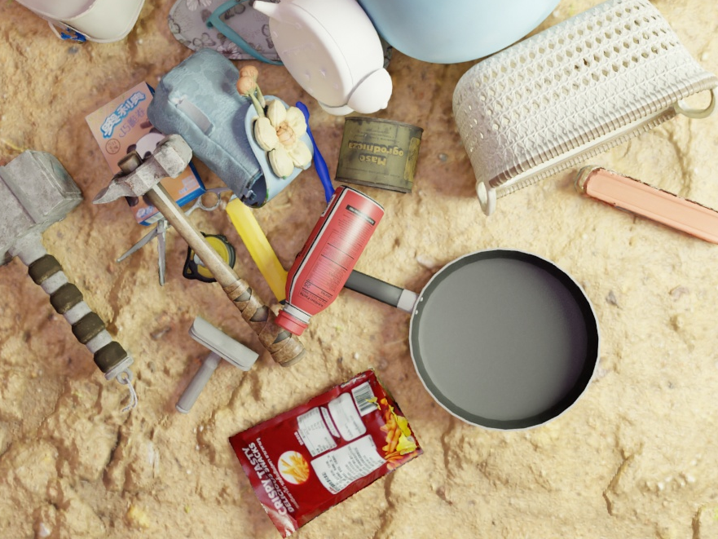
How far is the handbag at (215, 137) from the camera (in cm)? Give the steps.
Edge pixels: (168, 71), (285, 187)
True span parallel to the image plane: about 18.5 cm
Apparent span = sqrt((285 - 168)^2 + (187 - 71)^2) = 165 px
Focal length: about 750 px
Depth = focal length * true span / apparent span = 750 * 18.5 / 165 = 84.1 cm
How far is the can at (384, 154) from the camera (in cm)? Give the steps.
Edge pixels: (340, 146), (417, 160)
True span parallel to the image plane: about 8.9 cm
Apparent span = sqrt((417 - 340)^2 + (160 - 146)^2) = 78 px
Depth = focal length * true span / apparent span = 750 * 8.9 / 78 = 85.6 cm
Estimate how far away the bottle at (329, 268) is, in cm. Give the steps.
Edge pixels: (363, 193), (287, 330)
True span parallel to the image plane: about 18.0 cm
Apparent span = sqrt((363 - 287)^2 + (330 - 193)^2) = 157 px
Depth = focal length * true span / apparent span = 750 * 18.0 / 157 = 86.0 cm
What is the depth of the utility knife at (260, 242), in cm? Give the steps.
Edge pixels: (230, 198), (285, 292)
True span parallel to the image plane: about 13.2 cm
Apparent span = sqrt((285 - 230)^2 + (292 - 198)^2) = 109 px
Depth = focal length * true span / apparent span = 750 * 13.2 / 109 = 90.8 cm
